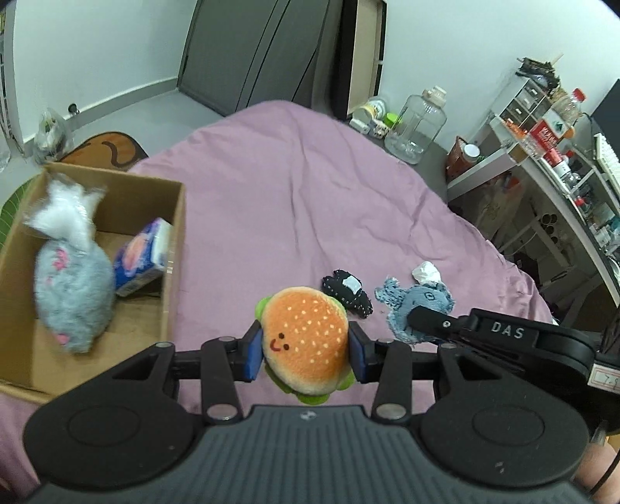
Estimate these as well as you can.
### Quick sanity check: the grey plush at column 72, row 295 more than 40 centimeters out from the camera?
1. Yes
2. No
2

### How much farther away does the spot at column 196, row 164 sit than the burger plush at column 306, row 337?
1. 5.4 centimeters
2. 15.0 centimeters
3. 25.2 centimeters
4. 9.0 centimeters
3

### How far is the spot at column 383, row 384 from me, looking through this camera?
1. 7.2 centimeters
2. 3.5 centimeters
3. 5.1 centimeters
1

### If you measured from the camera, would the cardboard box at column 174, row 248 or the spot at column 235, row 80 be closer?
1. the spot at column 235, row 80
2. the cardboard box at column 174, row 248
2

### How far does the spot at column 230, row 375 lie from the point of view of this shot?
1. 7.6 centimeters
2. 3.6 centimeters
1

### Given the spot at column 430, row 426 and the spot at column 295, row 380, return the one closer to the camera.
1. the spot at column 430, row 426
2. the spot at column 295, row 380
1

